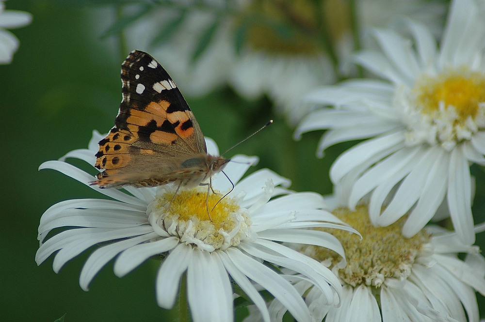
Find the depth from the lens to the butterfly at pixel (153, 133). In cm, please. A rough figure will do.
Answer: Approx. 16 cm
